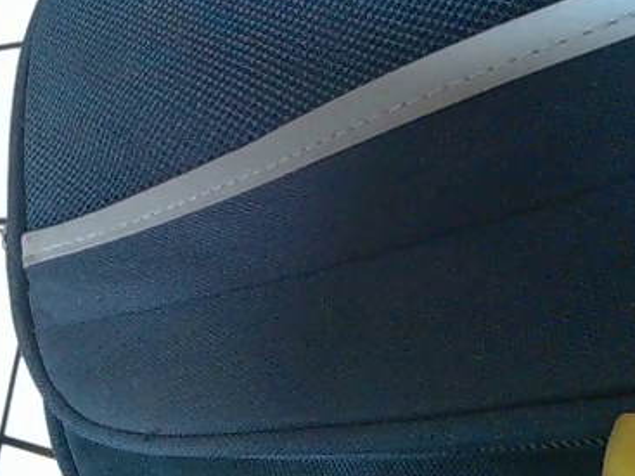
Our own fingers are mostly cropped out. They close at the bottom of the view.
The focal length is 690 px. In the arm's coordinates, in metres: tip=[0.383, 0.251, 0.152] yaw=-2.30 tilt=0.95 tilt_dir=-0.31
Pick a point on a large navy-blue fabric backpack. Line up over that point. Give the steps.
Large navy-blue fabric backpack: at (424, 44)
Going straight down, the gripper lands at: (364, 461)
Error right in the picture: about 0.023 m
Error up in the picture: about 0.074 m
Picture right, in the arm's axes = (cos(yaw), sin(yaw)) = (cos(-2.30), sin(-2.30)) = (-0.666, -0.746)
Picture up, in the arm's axes = (-sin(yaw), cos(yaw)) = (0.746, -0.666)
Move = error right * picture right + error up * picture up = 0.023 * (-0.666, -0.746) + 0.074 * (0.746, -0.666) = (0.040, -0.066) m
Goal = tip + move = (0.383, 0.251) + (0.040, -0.066) = (0.423, 0.185) m
Length of the move = sqrt(0.040^2 + (-0.066)^2) = 0.077 m
Lined up to begin with (within 0.02 m)? 0.077 >= 0.02, so no
